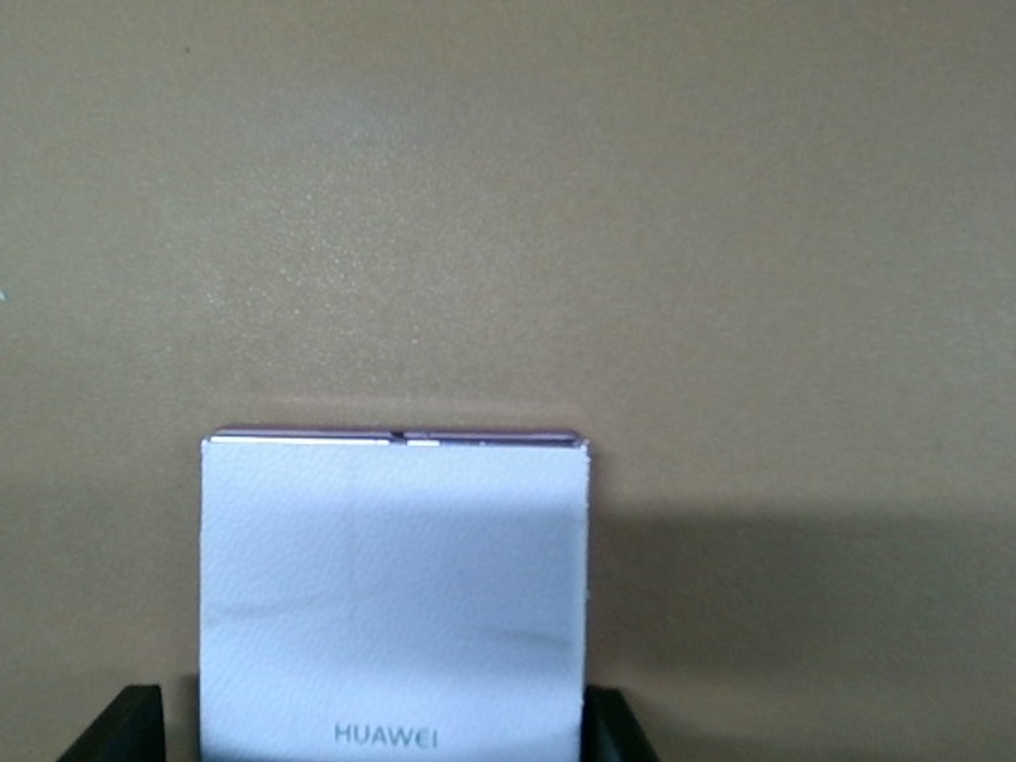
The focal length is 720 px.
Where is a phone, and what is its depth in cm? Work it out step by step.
Location: (395, 648)
Edges: (200, 651), (583, 659)
Size in pixels = √((583 - 200)² + (659 - 651)²) = 383 px
Physical size ≈ 7.2 cm
Distance = focal length × physical size / size in pixels = 720 × 7.2 / 383 = 13.5 cm
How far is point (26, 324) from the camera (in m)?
0.161
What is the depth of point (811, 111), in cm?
14.0
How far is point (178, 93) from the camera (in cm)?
15.5
